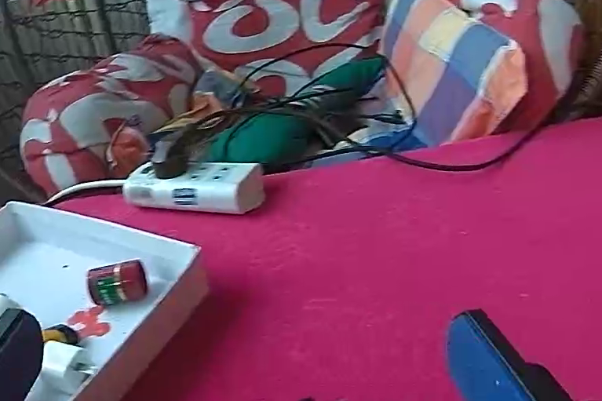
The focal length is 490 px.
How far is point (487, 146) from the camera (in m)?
0.408
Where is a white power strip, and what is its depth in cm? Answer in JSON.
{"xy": [207, 187], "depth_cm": 42.4}
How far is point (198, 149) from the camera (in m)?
0.637
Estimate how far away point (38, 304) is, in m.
0.371
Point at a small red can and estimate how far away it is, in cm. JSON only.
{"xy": [120, 282], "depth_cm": 33.8}
